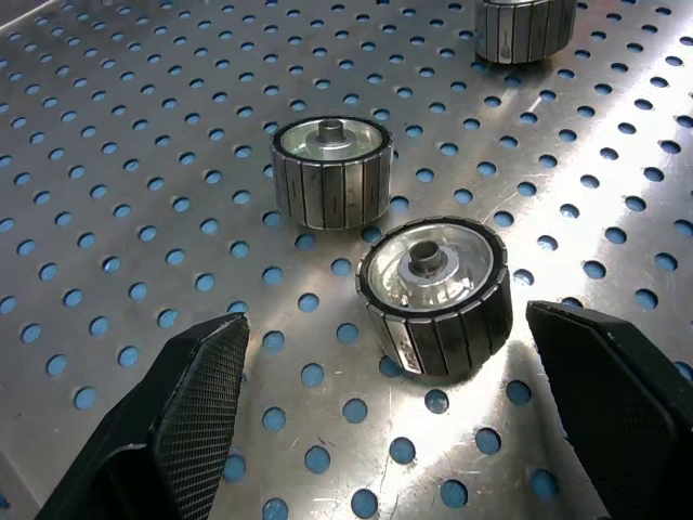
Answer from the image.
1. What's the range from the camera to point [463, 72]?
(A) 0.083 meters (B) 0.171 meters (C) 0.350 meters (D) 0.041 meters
B
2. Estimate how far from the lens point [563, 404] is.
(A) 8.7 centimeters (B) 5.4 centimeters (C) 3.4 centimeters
A
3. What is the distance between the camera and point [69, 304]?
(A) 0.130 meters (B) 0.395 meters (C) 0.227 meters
A
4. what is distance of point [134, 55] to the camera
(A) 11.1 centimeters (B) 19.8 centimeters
B
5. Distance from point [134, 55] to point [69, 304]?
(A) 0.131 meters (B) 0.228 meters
A
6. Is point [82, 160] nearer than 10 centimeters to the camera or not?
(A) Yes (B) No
B
